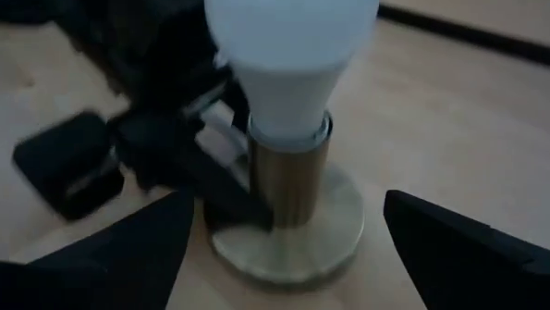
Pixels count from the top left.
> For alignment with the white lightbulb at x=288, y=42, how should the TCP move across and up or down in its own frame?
Left: 0.002 meters; up: 0.052 meters.
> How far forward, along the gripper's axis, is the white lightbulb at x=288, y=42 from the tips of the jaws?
0.010 meters.
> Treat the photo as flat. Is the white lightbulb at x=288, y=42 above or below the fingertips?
Above.
